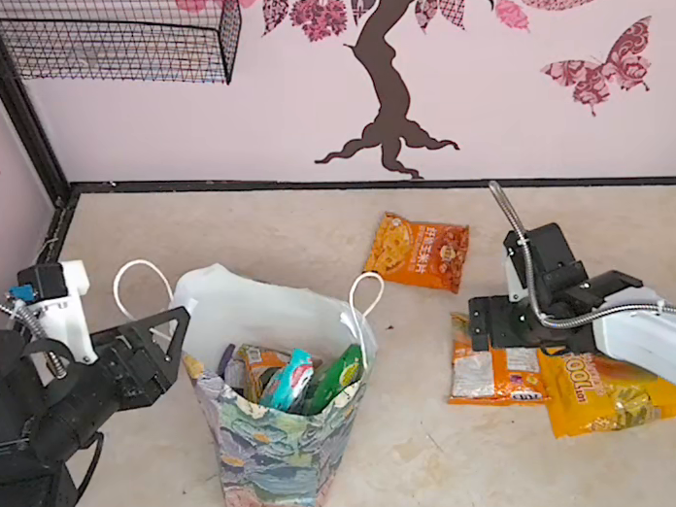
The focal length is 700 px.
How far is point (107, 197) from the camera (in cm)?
123.3
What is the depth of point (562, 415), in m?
0.940
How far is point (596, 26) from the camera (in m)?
1.068
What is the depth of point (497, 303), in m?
0.866
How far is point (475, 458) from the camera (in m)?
0.923
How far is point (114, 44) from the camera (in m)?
0.955
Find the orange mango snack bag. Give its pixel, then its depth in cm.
(260, 363), 90.2 cm
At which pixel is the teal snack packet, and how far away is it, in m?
(294, 388), 0.743 m
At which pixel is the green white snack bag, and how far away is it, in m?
(347, 368), 0.772 m
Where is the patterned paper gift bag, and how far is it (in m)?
(280, 377), 0.737 m
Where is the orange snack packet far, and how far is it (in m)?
(431, 256), 1.106 m
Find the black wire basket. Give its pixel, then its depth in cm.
(49, 26), 122.7 cm
